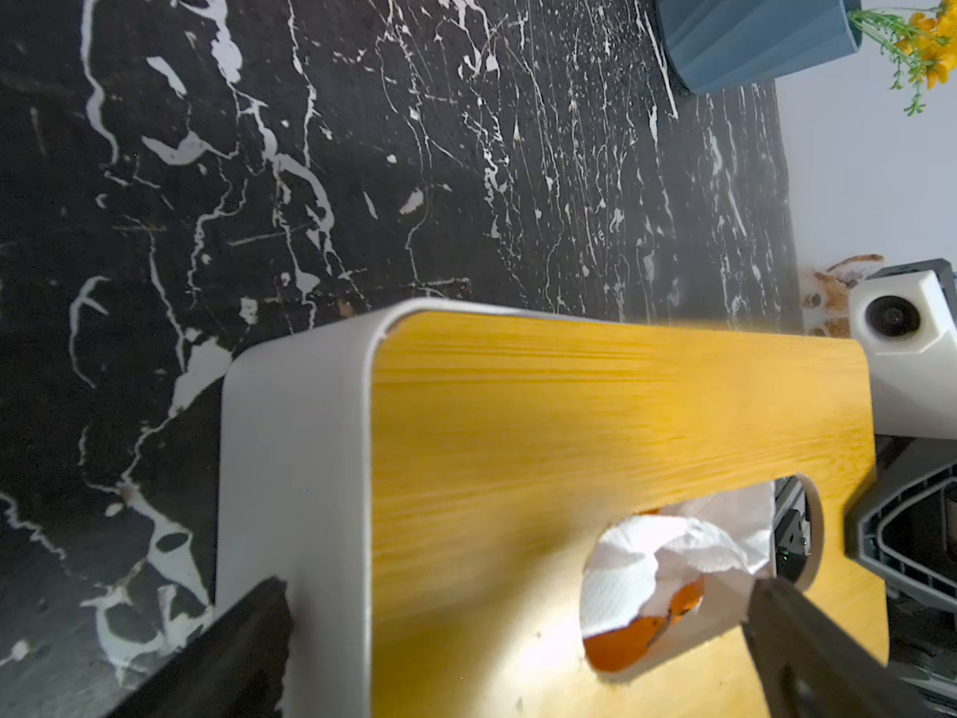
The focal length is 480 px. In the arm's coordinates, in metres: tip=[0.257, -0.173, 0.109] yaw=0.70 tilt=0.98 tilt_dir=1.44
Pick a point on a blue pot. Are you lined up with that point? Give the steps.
Blue pot: at (752, 0)
Going straight down, the gripper lands at: (522, 602)
Gap right in the image ≈ 0.252 m
Gap up in the image ≈ 0.293 m
Image right, in the arm's axes = (cos(yaw), sin(yaw)) = (cos(0.70), sin(0.70)) = (0.765, 0.644)
Image up, in the arm's axes = (-sin(yaw), cos(yaw)) = (-0.644, 0.765)
Move = gap right · image right + gap up · image up = 0.252 · (0.765, 0.644) + 0.293 · (-0.644, 0.765) = (0.004, 0.386) m
Target = tip + move = (0.257, -0.173) + (0.004, 0.386) = (0.261, 0.213) m
Length of the move = √(0.004² + 0.386²) = 0.386 m
Lined up (within 0.02 m)? 0.386 ≥ 0.02, so no
